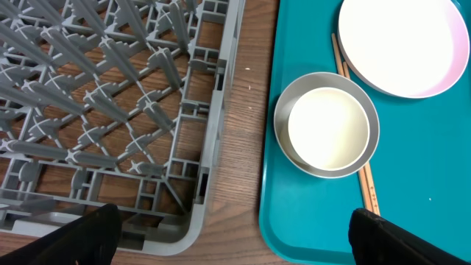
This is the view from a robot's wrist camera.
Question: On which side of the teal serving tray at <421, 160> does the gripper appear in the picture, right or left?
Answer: left

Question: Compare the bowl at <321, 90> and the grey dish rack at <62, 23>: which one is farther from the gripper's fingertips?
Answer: the grey dish rack

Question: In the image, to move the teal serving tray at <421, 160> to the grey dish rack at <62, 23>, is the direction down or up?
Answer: up

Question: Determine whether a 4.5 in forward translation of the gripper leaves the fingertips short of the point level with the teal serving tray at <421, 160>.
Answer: yes

